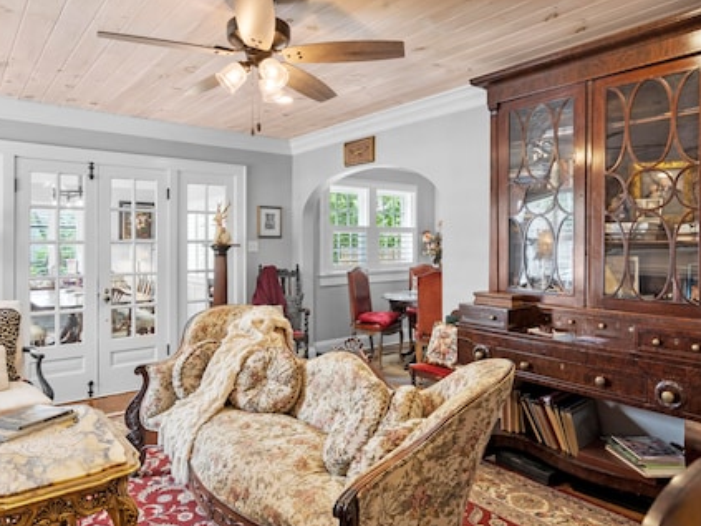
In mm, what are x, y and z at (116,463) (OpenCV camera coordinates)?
(-822, 705, 1826)

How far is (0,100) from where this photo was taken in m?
4.06

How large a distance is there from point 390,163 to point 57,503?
137 inches

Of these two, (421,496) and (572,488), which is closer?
(421,496)

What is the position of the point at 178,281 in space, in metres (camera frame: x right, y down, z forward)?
(-1.65, 0.18, 4.98)

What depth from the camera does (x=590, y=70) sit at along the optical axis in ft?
8.85

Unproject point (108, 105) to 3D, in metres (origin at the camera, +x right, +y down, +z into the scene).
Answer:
(-1.96, -1.27, 4.23)

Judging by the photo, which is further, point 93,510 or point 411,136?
point 411,136

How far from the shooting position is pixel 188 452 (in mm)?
2458

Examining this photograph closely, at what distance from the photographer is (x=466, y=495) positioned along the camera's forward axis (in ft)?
5.81

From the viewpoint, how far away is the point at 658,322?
7.99ft

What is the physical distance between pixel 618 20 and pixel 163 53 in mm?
2466

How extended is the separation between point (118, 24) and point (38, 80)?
139cm

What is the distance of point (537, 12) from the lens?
2519mm

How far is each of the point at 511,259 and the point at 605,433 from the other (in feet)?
3.73

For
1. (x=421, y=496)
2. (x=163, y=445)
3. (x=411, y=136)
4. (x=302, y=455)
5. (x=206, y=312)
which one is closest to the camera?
(x=421, y=496)

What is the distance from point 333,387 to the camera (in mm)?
2511

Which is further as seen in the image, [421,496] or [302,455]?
[302,455]

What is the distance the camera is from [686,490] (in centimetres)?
73

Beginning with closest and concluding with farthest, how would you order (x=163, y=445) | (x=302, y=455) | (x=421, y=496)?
(x=421, y=496) < (x=302, y=455) < (x=163, y=445)

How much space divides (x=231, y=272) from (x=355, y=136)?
73.5 inches

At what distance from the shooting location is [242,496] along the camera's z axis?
2033mm

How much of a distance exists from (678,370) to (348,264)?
4.71 meters
